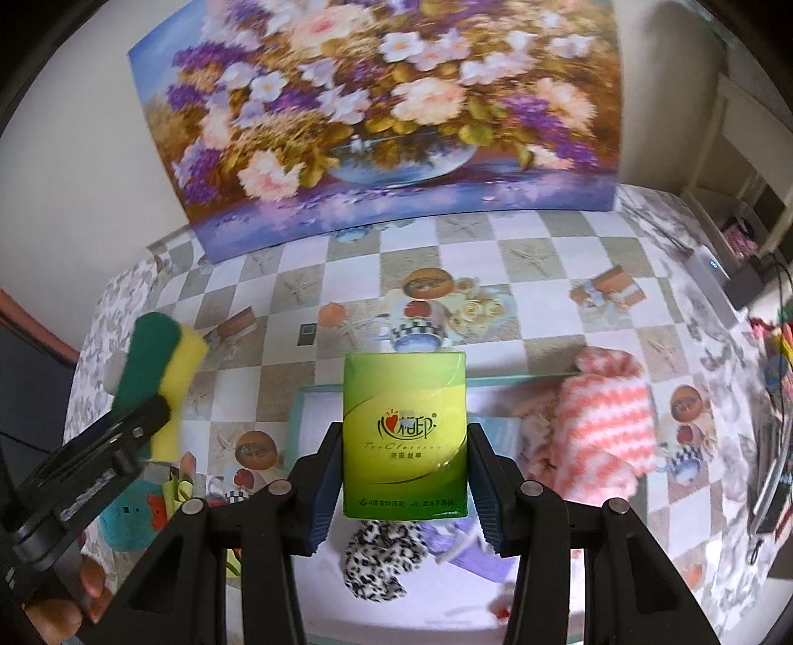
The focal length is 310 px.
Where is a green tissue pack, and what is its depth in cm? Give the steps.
Location: (405, 437)
Endpoints: (342, 437), (467, 436)
Span in the image = √((467 - 342)² + (437 - 436)²) = 125 px
True span ≈ 4.4 cm
Distance = focal length × true span / span in the image = 310 × 4.4 / 125 = 10.9 cm
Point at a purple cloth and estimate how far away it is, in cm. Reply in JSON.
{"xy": [466, 546], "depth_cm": 19.0}
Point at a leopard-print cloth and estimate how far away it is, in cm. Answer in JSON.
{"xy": [381, 555], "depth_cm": 16.6}
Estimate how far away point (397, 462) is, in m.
0.10
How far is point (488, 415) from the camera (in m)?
0.24
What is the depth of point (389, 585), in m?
0.17
